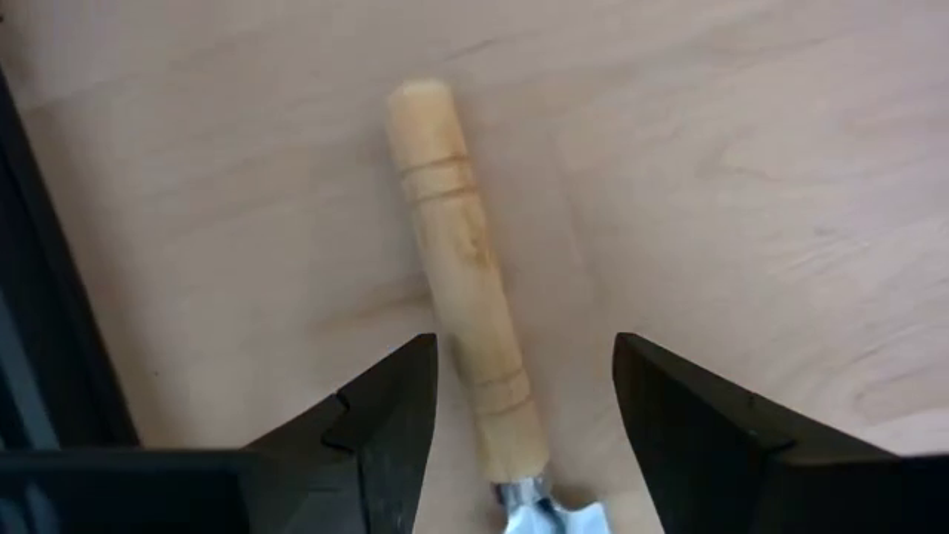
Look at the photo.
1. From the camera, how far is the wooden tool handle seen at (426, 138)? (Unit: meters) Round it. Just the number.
0.11
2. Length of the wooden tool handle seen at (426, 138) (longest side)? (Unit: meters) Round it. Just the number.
0.10
